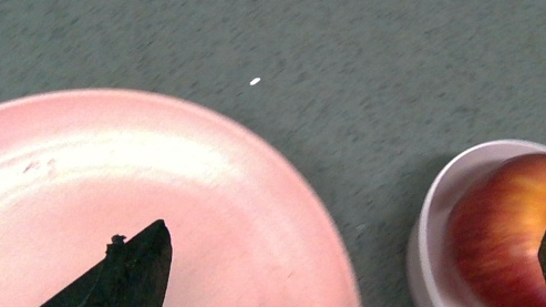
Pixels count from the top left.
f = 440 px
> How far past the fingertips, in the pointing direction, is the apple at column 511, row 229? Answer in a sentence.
The apple at column 511, row 229 is 6.1 cm ahead.
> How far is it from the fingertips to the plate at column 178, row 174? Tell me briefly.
Close to 13.9 cm.
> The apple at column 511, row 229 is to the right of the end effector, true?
Yes.
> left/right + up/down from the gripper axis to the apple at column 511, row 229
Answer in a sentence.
Shift 7.1 cm right and 4.8 cm down.
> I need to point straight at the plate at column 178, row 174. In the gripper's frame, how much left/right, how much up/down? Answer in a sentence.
Shift 7.5 cm left and 4.9 cm down.
